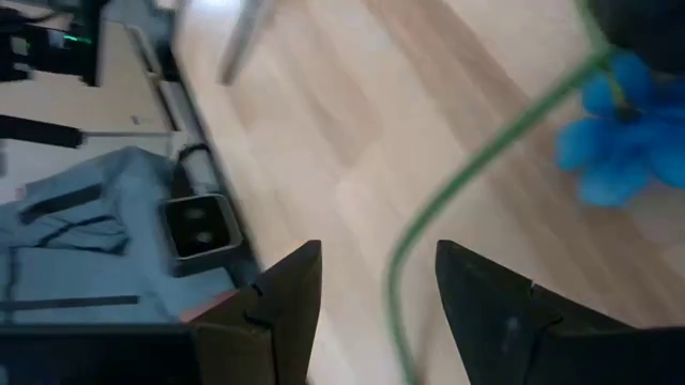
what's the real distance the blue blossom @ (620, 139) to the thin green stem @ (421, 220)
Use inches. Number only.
3
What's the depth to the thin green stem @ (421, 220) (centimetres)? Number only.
13
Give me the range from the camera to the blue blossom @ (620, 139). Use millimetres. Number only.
83
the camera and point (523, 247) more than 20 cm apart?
nope
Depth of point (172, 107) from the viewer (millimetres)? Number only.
316
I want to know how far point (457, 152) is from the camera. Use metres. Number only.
0.12
